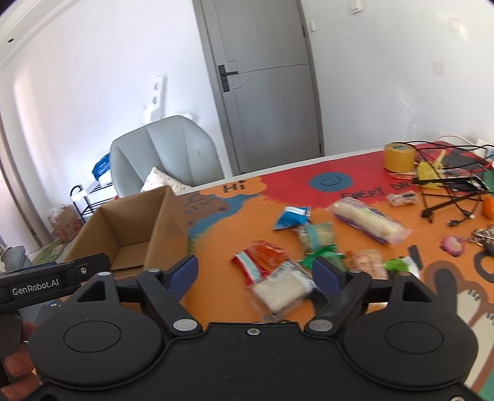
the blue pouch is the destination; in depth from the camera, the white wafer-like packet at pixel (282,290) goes farther
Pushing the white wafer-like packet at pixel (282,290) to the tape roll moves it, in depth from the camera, farther
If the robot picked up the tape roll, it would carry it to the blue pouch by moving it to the left in the frame.
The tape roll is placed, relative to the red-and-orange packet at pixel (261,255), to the right in this shot.
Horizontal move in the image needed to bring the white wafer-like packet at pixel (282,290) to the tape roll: right.
